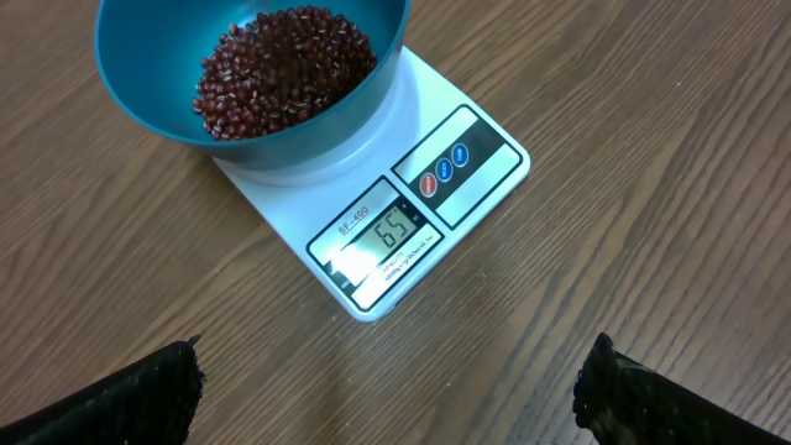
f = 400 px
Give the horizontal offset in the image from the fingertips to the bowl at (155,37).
Should be 14.5 centimetres to the left.
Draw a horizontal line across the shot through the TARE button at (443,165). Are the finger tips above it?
No.
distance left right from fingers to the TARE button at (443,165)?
About 3.0 centimetres to the right, I think.
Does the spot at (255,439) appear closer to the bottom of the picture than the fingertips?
Yes.
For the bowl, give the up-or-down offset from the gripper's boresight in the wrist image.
A correction of 6.7 centimetres up.
